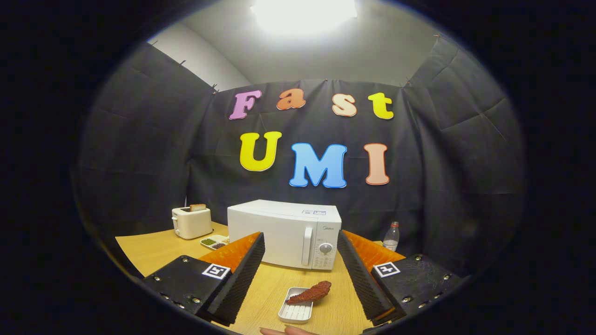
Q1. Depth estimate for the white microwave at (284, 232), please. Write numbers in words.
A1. forty-three centimetres

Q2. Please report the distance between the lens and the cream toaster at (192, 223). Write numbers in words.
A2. fifty-five centimetres

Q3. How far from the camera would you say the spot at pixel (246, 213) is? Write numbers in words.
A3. forty-six centimetres

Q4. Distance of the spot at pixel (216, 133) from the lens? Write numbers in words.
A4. one hundred three centimetres

